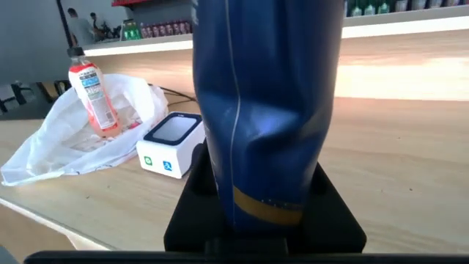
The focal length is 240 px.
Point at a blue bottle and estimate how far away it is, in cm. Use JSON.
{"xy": [267, 41], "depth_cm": 4.4}
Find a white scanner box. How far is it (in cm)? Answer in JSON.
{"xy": [166, 146], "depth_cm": 38.1}
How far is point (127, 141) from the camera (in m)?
0.476
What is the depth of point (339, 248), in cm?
6.4
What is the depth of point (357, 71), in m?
0.502
